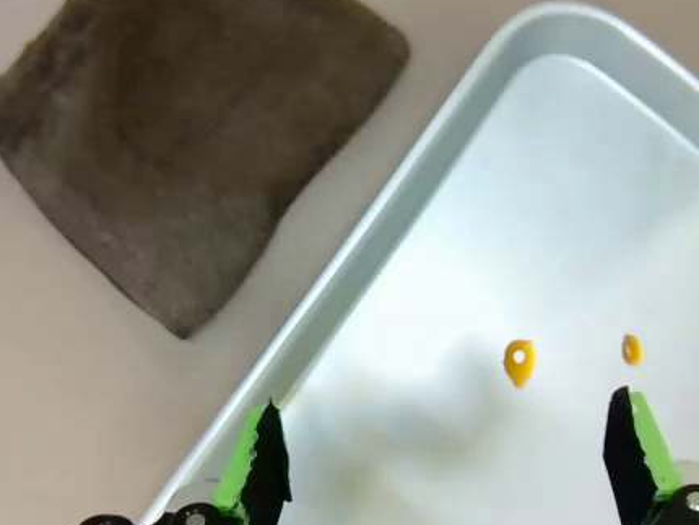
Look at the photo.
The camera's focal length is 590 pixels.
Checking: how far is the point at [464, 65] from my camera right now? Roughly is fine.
263mm
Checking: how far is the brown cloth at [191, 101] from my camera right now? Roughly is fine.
247mm
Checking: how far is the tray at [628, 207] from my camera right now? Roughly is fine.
255mm
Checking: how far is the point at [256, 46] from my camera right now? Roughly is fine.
251mm
